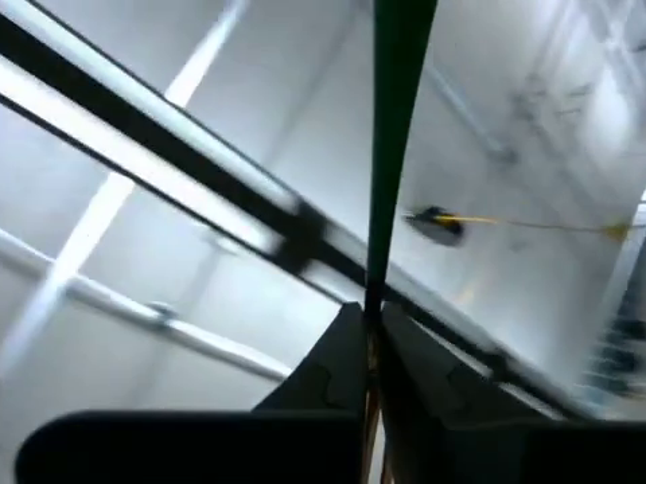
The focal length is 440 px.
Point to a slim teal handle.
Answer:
(396, 148)

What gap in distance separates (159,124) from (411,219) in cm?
158.8

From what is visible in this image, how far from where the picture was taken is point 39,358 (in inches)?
50.21

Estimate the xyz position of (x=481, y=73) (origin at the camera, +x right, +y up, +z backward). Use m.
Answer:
(0.888, 0.947, -2.423)

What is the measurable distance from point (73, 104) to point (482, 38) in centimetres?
230.9

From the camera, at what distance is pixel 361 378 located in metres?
0.066

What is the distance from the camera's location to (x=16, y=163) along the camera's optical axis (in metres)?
1.226

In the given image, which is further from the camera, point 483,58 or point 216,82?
point 483,58

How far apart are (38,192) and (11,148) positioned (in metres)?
0.136

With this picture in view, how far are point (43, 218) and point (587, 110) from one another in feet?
10.926

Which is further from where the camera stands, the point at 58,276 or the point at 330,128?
the point at 330,128

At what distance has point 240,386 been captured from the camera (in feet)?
5.308

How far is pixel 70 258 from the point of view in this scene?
130.7cm

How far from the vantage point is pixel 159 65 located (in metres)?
1.485

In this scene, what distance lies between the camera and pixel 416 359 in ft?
0.241

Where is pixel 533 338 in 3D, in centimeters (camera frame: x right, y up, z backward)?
(141.0, -64.5, -287.5)

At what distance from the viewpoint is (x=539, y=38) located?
8.803 ft

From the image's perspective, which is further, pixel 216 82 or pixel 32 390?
pixel 216 82
